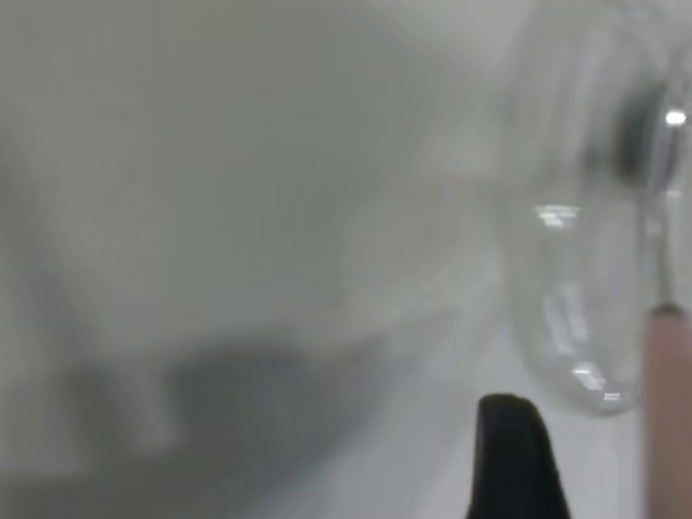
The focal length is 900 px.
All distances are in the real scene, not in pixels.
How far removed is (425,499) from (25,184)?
0.294 ft

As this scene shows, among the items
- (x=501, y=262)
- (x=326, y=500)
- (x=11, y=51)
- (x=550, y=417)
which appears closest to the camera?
(x=11, y=51)

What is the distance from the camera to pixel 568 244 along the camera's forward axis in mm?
187

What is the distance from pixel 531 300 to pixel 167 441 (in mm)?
91

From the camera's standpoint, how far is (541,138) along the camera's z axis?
17.3 cm

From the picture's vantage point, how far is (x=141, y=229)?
99 millimetres

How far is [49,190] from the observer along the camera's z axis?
90mm

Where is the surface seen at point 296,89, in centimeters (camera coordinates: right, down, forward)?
(-0.6, -2.2, 11.7)

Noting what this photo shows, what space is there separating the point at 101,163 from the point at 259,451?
44mm

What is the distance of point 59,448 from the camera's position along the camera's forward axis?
0.093 metres

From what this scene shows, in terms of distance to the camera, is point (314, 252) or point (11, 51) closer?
point (11, 51)

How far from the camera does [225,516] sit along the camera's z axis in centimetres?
11.3

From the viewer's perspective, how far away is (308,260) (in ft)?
0.400

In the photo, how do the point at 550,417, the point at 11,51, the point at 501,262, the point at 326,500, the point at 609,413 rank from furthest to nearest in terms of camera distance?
the point at 609,413 > the point at 550,417 > the point at 501,262 > the point at 326,500 > the point at 11,51

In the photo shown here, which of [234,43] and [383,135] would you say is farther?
[383,135]

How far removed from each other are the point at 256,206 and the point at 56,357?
0.106 ft

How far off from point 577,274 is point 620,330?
0.031 m

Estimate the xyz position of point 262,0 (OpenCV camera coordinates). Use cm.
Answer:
(-1.0, -3.2, 11.2)

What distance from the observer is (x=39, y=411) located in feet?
0.299

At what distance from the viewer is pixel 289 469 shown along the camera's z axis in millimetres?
122

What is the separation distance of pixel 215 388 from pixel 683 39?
0.177 m

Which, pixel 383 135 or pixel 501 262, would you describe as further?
pixel 501 262

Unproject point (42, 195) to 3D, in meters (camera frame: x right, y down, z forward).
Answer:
(-0.030, -0.006, 0.090)
